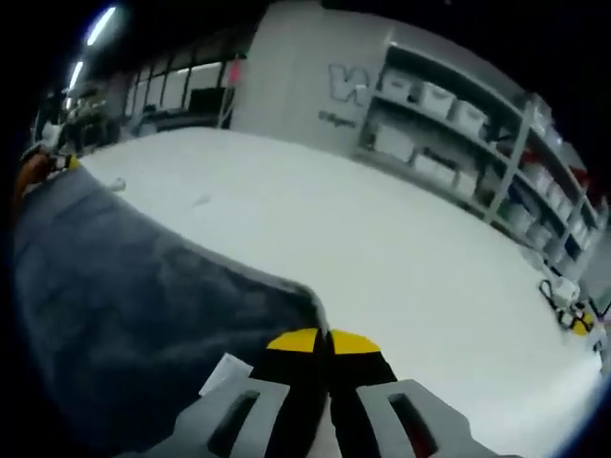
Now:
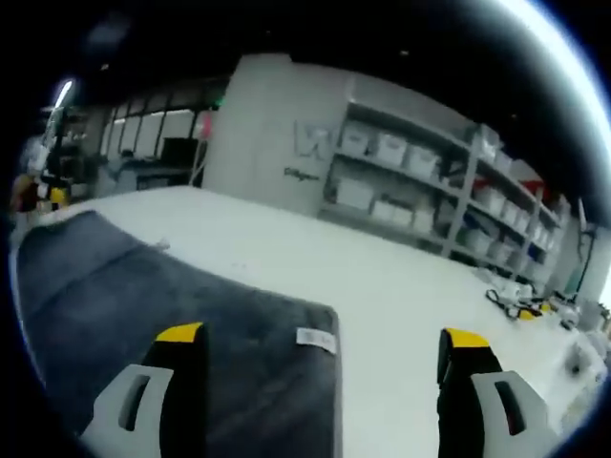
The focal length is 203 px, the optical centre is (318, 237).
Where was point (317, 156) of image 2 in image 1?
[354, 101]
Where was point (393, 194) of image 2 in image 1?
[436, 149]
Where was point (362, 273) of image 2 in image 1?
[398, 229]
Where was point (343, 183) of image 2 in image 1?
[382, 131]
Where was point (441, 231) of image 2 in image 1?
[484, 198]
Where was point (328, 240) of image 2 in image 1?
[356, 181]
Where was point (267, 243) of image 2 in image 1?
[265, 177]
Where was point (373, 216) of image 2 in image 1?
[414, 168]
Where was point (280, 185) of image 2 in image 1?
[314, 129]
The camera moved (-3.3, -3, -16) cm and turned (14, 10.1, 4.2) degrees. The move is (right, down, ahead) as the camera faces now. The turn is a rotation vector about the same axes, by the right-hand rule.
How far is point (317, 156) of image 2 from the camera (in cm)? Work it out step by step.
In image 1: (354, 101)
Lens distortion: too large to triangulate
Depth ≈ 240.4 cm
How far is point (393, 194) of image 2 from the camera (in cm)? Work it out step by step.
In image 1: (436, 149)
Lens distortion: too large to triangulate
Depth ≈ 243.4 cm
